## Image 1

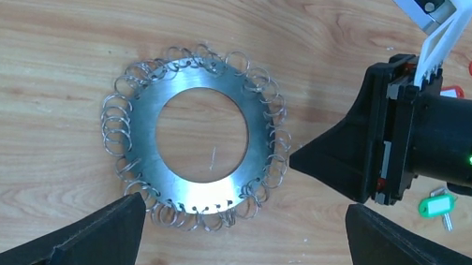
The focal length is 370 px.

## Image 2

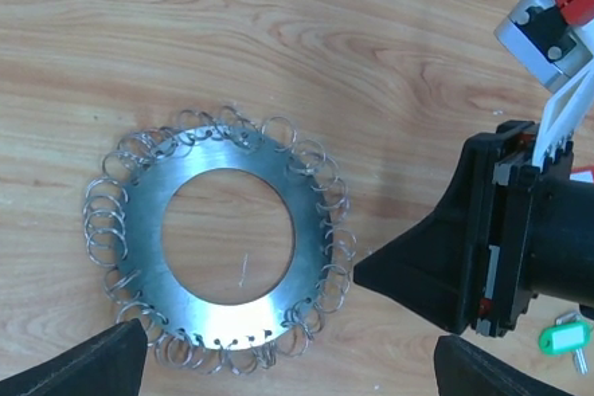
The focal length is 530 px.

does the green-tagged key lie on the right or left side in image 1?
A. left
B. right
B.
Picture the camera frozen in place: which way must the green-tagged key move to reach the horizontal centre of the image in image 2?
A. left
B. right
A.
